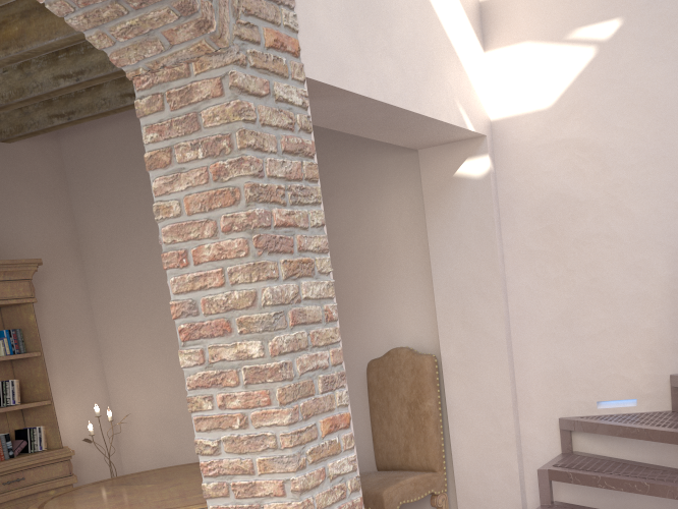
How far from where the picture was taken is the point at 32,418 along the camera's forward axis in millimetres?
5662

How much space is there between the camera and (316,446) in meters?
3.12

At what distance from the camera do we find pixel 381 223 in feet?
17.8

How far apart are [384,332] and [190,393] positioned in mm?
2358

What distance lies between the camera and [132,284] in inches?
248

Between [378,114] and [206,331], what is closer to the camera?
[206,331]

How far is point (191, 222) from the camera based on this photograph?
3.15 meters

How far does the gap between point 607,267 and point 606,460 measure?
3.25 ft

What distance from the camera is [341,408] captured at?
3318 mm

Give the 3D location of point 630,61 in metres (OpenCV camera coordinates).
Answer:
(1.40, -0.89, 4.78)

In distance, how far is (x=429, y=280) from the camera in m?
5.28

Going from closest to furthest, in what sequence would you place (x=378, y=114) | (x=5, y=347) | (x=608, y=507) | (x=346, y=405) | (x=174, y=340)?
1. (x=346, y=405)
2. (x=378, y=114)
3. (x=608, y=507)
4. (x=5, y=347)
5. (x=174, y=340)

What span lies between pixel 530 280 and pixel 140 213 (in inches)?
102

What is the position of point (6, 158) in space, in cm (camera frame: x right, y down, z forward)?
(-200, -53, 611)

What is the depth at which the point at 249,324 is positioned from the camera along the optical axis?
3.05m

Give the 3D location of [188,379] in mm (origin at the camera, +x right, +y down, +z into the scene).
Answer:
(-511, 412, 3177)

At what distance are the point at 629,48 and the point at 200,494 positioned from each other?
2926 millimetres

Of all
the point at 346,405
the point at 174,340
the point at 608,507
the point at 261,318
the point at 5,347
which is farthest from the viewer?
the point at 174,340

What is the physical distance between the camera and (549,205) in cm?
496

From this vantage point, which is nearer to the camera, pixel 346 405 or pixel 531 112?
pixel 346 405

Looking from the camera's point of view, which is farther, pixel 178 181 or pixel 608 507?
pixel 608 507

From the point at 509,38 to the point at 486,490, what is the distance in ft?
7.58

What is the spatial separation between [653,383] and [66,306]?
3.74 metres
